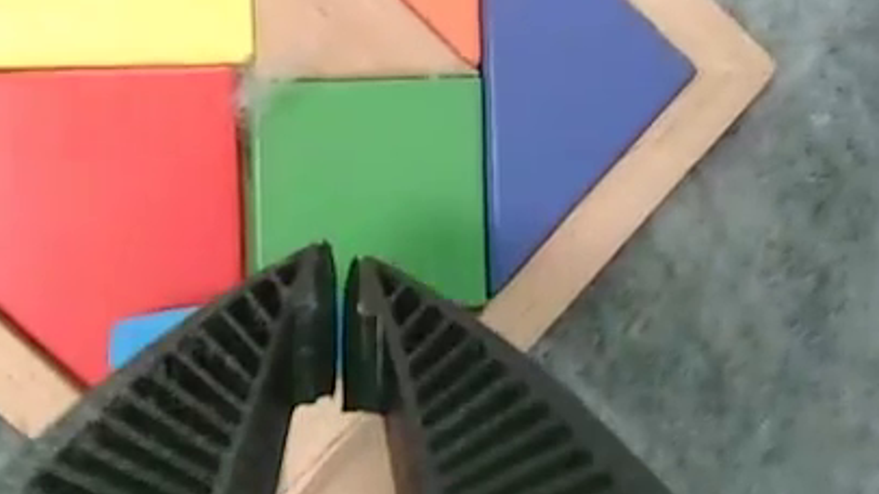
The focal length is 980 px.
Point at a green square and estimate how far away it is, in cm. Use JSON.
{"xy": [366, 174], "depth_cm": 15.9}
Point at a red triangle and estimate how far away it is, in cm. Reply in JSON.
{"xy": [24, 193], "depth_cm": 15.6}
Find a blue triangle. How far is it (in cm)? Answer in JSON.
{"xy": [566, 72], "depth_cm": 16.5}
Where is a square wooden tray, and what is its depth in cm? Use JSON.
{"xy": [713, 72], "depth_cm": 16.7}
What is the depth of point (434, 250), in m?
0.160
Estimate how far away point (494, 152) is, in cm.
16.2
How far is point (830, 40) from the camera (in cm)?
17.4
